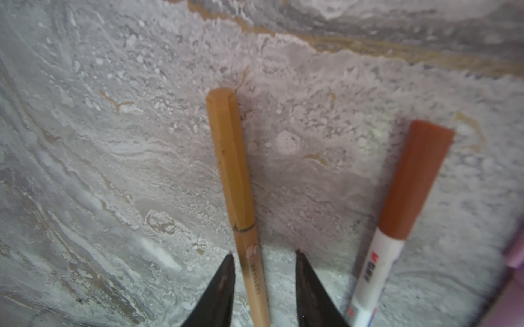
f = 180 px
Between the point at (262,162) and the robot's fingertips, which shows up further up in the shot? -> the point at (262,162)
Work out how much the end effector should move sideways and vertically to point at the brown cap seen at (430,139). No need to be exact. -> right: 6 cm / up: 7 cm
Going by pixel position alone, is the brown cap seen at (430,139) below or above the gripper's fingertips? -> above
